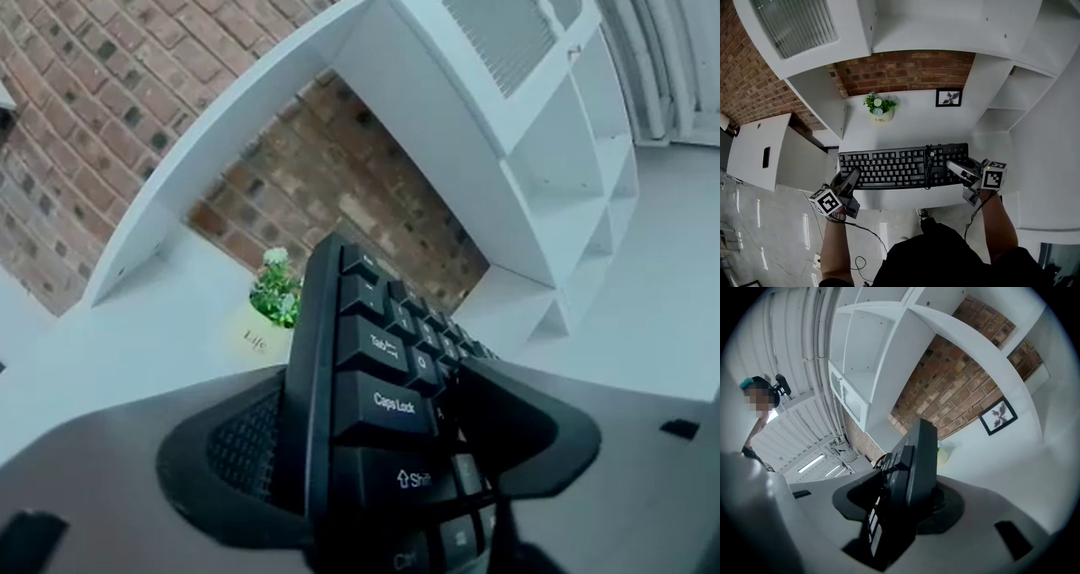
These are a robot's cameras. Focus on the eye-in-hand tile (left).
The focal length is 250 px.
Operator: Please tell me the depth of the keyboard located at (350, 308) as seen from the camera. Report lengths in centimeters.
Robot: Looks like 11.0 centimeters.
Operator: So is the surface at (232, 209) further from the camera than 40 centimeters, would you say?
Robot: Yes
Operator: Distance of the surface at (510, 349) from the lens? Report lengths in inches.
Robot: Looks like 21.6 inches.
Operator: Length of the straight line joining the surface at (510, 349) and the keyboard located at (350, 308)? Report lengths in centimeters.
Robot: The distance is about 58.9 centimeters.
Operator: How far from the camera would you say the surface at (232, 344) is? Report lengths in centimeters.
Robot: Somewhere near 39.2 centimeters.
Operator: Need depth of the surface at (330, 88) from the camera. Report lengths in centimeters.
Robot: Roughly 44.4 centimeters from the viewpoint.
